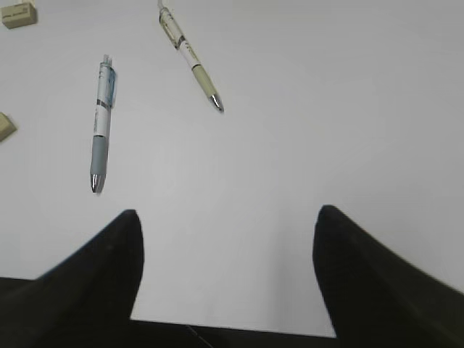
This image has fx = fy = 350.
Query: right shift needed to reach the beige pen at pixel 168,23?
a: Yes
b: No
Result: b
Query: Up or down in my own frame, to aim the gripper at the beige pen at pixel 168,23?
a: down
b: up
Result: b
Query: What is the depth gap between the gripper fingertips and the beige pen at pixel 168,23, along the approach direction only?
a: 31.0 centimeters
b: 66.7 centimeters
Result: a
